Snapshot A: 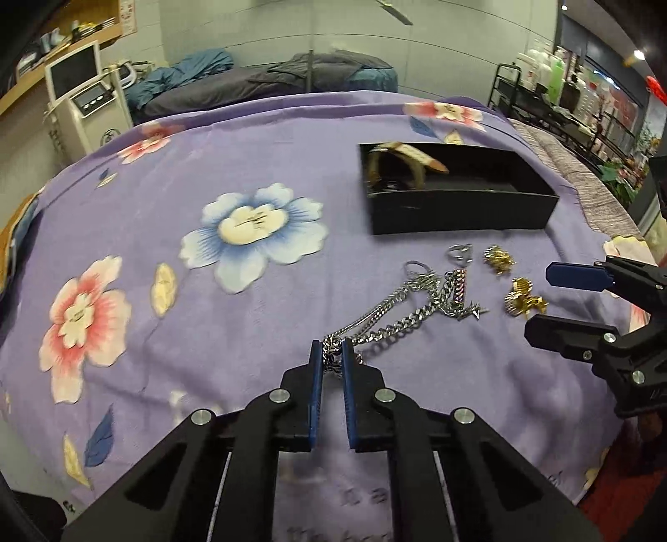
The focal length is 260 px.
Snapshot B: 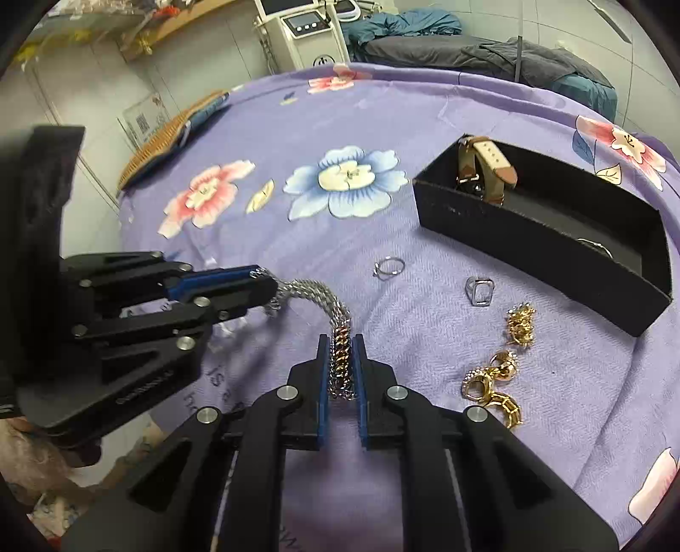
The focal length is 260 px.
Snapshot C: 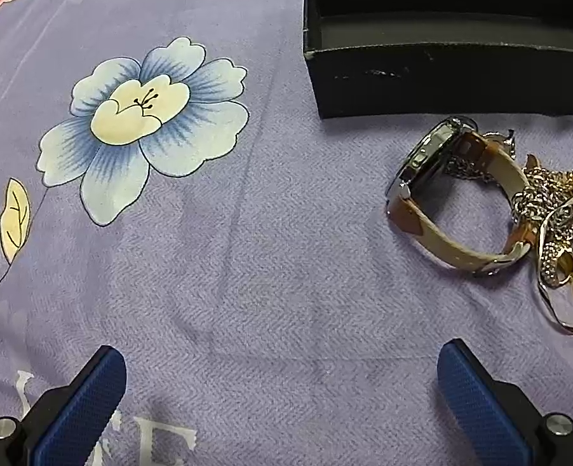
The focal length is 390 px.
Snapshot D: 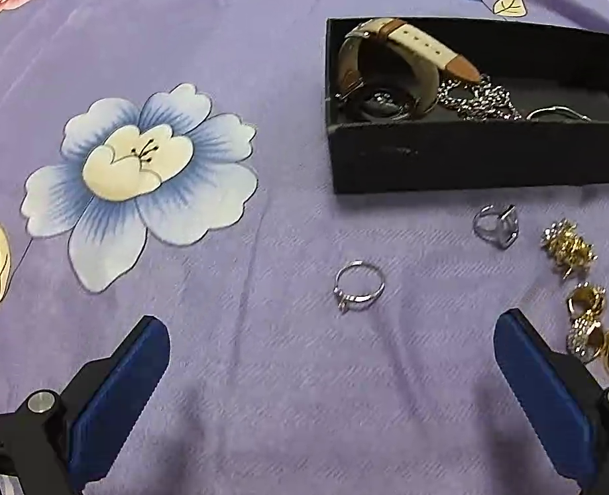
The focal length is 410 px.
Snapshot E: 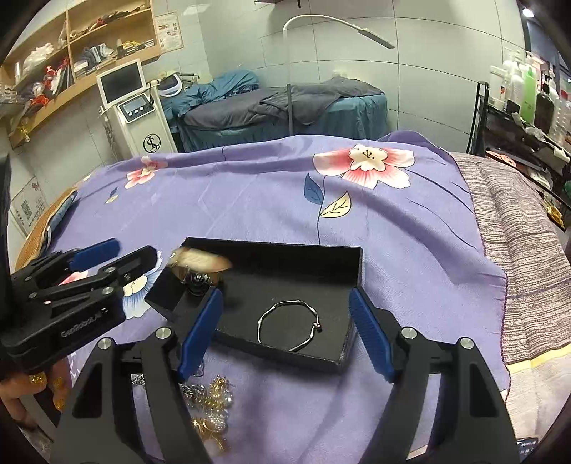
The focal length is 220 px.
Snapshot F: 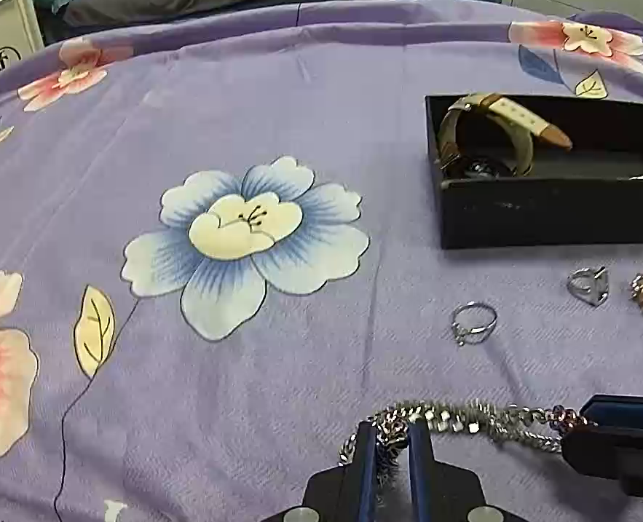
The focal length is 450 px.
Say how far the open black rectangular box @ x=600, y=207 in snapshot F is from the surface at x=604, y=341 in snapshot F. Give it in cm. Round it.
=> 7 cm
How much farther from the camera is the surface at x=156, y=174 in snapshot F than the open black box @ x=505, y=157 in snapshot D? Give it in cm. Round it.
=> 14 cm
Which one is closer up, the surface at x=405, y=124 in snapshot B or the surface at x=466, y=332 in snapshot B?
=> The surface at x=466, y=332 in snapshot B
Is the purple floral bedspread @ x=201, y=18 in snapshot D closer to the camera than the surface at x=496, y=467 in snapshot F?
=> No
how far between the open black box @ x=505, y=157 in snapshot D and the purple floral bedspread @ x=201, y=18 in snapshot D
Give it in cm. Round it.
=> 26 cm
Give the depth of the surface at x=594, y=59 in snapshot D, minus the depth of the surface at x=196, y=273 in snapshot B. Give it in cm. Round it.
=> 7 cm
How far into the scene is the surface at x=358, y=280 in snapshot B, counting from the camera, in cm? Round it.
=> 18 cm
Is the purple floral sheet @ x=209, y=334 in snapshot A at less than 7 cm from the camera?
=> No
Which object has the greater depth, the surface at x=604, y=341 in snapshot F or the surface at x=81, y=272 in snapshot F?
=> The surface at x=81, y=272 in snapshot F
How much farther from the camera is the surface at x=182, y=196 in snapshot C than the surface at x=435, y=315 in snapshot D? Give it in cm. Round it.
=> 3 cm
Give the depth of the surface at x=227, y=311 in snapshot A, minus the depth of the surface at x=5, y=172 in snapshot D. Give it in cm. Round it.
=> -3 cm
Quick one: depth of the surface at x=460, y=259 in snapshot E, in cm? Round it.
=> 17 cm
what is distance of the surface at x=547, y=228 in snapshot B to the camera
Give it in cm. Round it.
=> 11 cm
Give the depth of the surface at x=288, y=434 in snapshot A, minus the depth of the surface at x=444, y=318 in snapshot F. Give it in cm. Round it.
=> -12 cm
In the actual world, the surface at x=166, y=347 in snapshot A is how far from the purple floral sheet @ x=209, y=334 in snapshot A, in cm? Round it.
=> 4 cm
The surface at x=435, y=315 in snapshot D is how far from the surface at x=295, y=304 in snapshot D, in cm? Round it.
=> 5 cm
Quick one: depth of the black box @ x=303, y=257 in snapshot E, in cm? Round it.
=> 20 cm
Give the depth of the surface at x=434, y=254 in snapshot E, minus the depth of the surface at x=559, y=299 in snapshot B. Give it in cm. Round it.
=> 7 cm
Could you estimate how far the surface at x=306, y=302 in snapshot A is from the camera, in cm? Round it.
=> 17 cm
